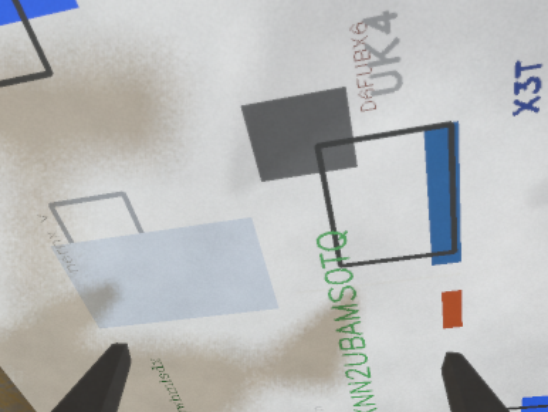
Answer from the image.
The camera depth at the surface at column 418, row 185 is 15.4 cm.
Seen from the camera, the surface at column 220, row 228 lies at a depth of 16.8 cm.
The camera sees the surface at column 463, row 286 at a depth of 17.5 cm.
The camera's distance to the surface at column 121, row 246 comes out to 17.5 cm.
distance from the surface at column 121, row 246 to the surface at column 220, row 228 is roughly 3.6 cm
